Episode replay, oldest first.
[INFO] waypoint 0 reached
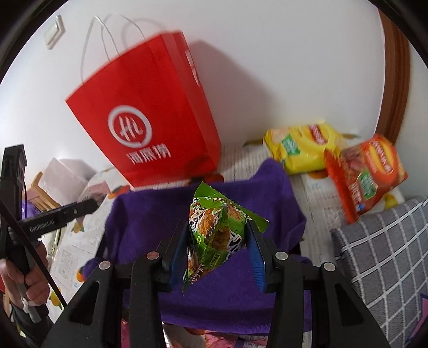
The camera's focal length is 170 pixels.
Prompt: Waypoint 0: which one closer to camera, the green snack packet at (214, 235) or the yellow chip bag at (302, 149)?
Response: green snack packet

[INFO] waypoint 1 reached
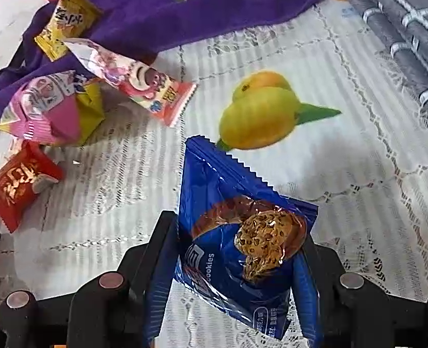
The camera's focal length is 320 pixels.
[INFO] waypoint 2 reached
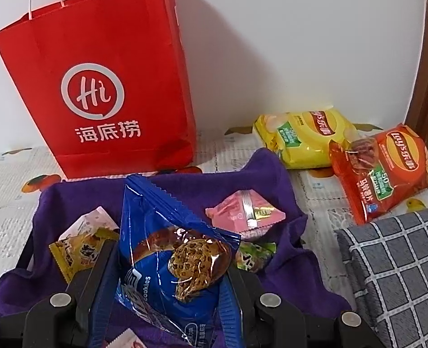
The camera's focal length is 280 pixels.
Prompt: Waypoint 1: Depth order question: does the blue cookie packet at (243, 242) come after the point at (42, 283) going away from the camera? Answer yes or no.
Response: No.

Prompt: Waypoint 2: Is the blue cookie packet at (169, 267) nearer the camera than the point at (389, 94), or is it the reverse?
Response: blue cookie packet at (169, 267)

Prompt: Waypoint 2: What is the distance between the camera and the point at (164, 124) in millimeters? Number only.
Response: 363

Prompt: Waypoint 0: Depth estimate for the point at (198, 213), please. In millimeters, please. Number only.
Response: 108

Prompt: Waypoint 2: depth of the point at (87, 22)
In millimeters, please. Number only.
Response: 251

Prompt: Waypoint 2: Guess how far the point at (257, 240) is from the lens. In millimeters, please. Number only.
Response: 294

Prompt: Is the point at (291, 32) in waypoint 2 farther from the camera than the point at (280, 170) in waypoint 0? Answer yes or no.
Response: Yes.

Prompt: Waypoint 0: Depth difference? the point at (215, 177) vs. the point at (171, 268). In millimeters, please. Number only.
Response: 267

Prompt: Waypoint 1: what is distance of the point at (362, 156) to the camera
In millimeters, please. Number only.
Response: 163

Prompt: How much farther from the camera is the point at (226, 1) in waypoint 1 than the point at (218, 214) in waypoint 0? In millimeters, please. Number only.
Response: 138

